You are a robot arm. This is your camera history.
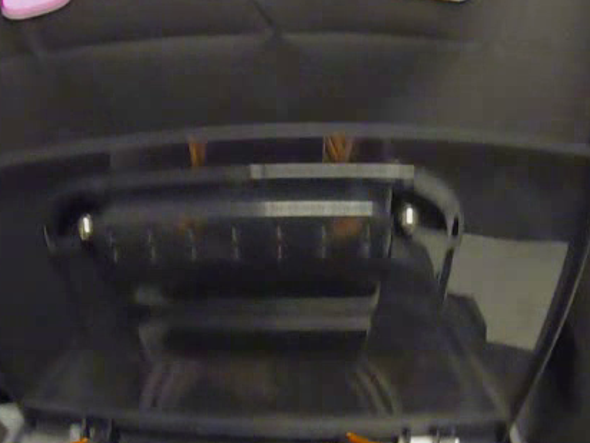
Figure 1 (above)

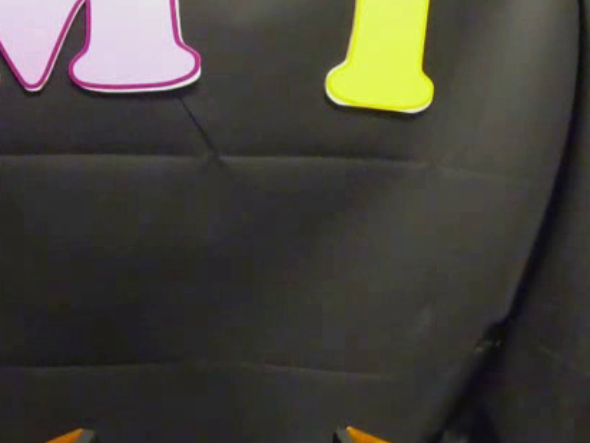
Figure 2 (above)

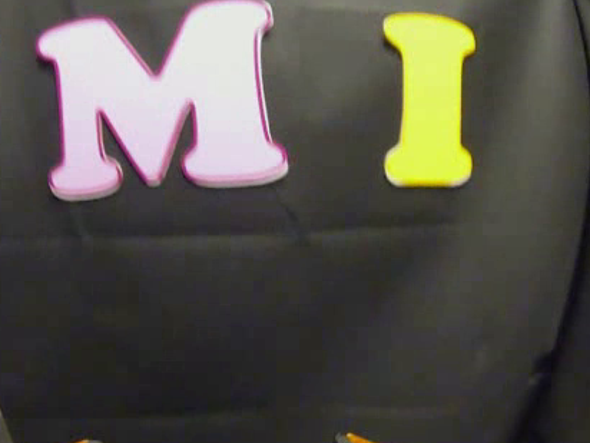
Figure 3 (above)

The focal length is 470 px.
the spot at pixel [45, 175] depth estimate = 0.63 m.
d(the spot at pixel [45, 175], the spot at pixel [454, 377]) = 0.81 m.
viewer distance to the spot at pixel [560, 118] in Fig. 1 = 0.69 m.
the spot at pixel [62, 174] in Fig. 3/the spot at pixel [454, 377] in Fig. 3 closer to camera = The spot at pixel [62, 174] in Fig. 3.
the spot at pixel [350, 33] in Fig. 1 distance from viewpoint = 0.60 m.
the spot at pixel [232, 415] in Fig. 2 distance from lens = 0.70 m.
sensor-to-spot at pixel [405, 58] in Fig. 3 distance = 0.69 m.
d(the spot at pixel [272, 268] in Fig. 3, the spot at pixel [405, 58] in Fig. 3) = 0.43 m.
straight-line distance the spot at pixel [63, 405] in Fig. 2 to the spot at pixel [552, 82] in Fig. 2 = 0.97 m.
